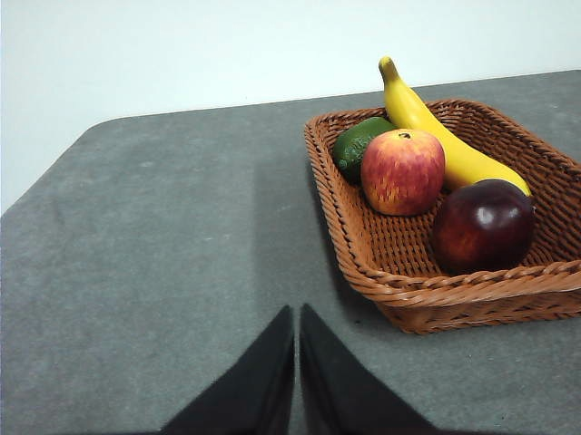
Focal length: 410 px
How far away from the viewer does the spot at (198, 256) sit? (Unit: inches) Just the number.
13.9

The spot at (532, 391) or the spot at (320, 397): which one is farther away from the camera?
spot at (532, 391)

Would the spot at (240, 362) be more than 7 inches from the camera in this shot?
no

which is nearer, the spot at (44, 178) or the spot at (390, 208)
spot at (390, 208)

Based on this photo, what's the distance between the spot at (532, 391) and the spot at (320, 397)? (Unit: inches) Just the number.
7.7

